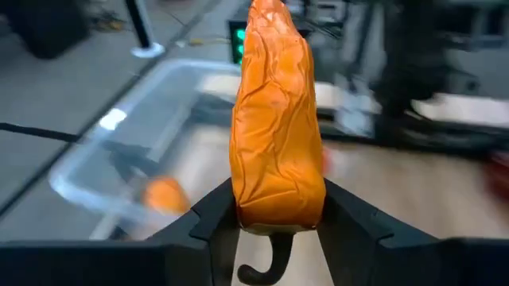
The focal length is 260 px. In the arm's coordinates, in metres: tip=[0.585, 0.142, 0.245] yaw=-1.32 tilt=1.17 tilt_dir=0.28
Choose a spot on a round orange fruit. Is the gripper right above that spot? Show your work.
Round orange fruit: at (162, 195)
Going straight down, the gripper lands at: (279, 190)
Error right in the picture ≈ -0.145 m
Error up in the picture ≈ 0.132 m
Picture right, in the arm's axes = (cos(yaw), sin(yaw)) = (cos(-1.32), sin(-1.32)) = (0.248, -0.969)
Picture up, in the arm's axes = (-sin(yaw), cos(yaw)) = (0.969, 0.248)
Move = error right × picture right + error up × picture up = -0.145 × (0.248, -0.969) + 0.132 × (0.969, 0.248) = (0.092, 0.173) m
Goal = tip + move = (0.585, 0.142) + (0.092, 0.173) = (0.677, 0.315) m
Length of the move = √(0.092² + 0.173²) = 0.196 m
Lined up (within 0.02 m)? 0.196 ≥ 0.02, so no
